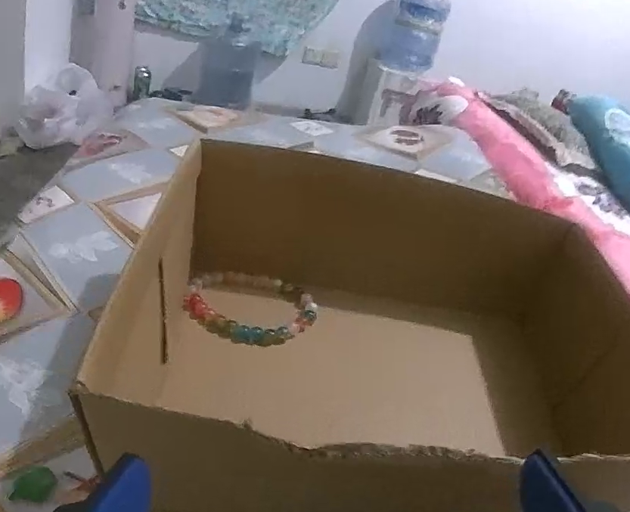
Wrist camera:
**Question:** Depth of the point at 536,17 from the viewer (cm)? Return JSON.
**Answer:** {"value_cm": 202.9}

**Question:** Between the point at 43,178 and the point at 214,331, which is nearer the lens? Return JSON.
**Answer:** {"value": "point at 214,331"}

**Question:** Depth estimate for the point at 603,473, please. In cm, please. Return JSON.
**Answer:** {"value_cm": 16.0}

**Question:** I need to know which of the point at 568,368 and the point at 66,72 is farther from the camera. Return JSON.
**Answer:** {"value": "point at 66,72"}

**Question:** Need depth of the point at 509,349 from the camera. In cm, please. Return JSON.
**Answer:** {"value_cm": 36.6}

